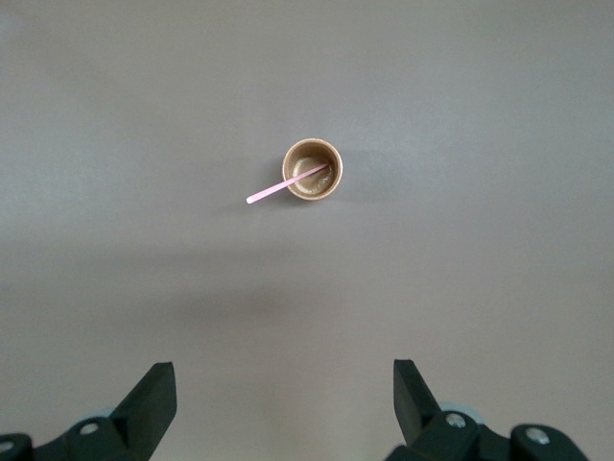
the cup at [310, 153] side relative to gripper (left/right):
right
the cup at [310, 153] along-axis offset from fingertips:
0.404 m
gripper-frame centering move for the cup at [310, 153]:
0.016 m right; 0.130 m up
